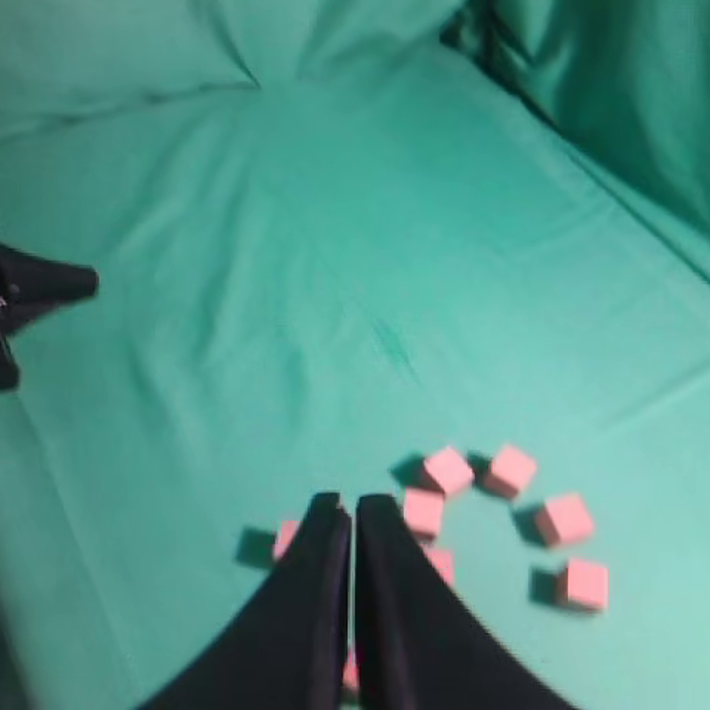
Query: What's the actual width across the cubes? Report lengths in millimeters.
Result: 33
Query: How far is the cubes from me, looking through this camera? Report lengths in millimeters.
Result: 588
